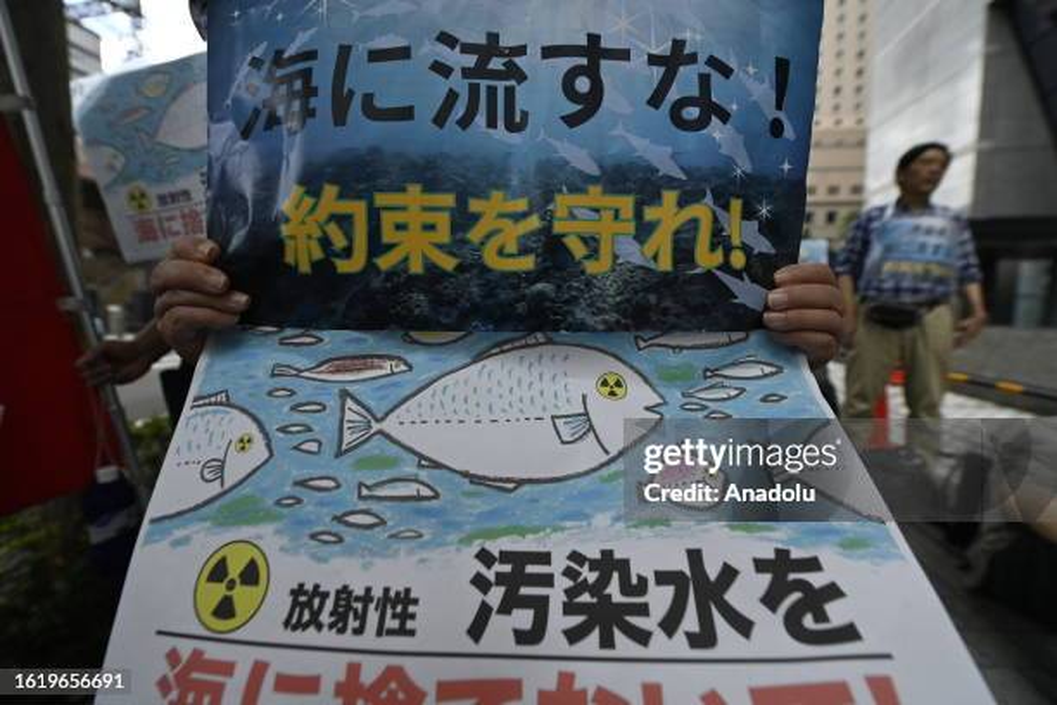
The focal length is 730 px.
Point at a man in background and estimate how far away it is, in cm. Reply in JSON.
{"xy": [907, 291], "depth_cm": 256.9}
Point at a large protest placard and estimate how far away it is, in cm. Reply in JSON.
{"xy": [147, 152], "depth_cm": 181.2}
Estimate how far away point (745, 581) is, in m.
0.87
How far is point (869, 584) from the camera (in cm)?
85.6
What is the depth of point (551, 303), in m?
1.01
